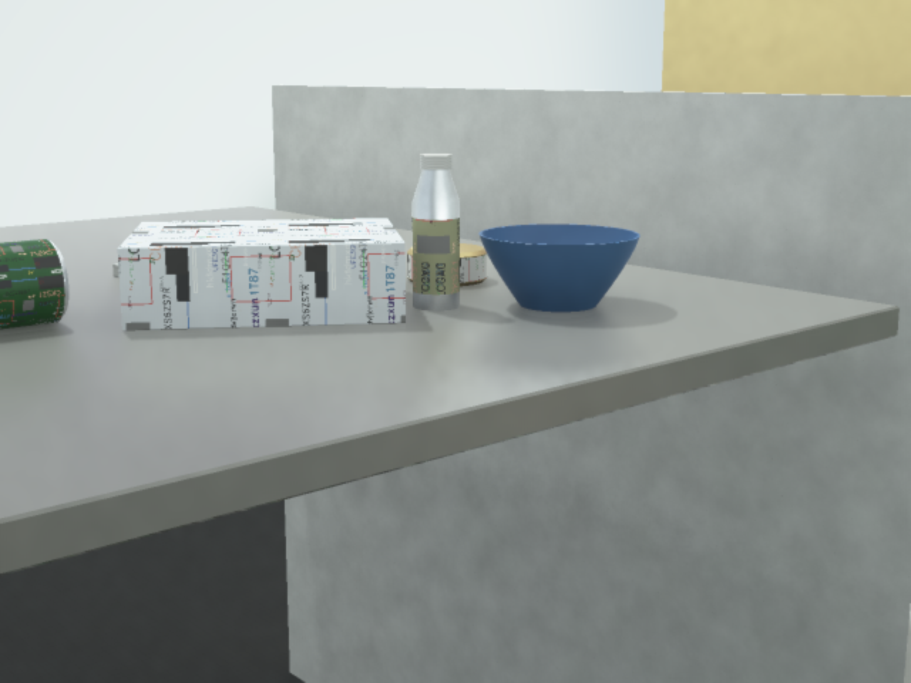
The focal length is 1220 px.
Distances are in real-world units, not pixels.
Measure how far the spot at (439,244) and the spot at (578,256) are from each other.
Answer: 13 centimeters
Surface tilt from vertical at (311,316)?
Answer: 0 deg
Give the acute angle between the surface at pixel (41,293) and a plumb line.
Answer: 7 deg
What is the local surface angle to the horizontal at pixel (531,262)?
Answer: 63 deg
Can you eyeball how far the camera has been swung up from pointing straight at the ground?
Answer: 77 deg
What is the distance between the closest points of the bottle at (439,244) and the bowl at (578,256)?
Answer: 2 centimeters
